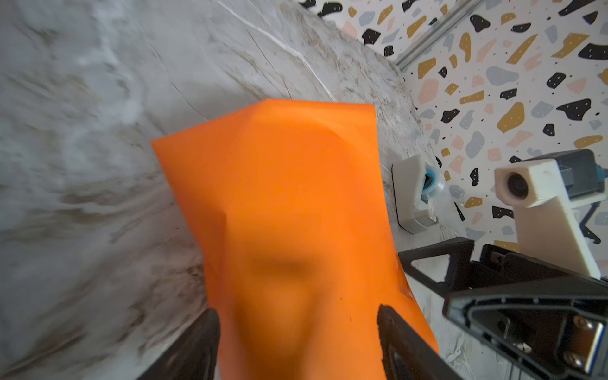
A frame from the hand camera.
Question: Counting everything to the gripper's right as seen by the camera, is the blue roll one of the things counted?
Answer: Yes

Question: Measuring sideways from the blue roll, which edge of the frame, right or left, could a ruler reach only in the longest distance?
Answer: Left

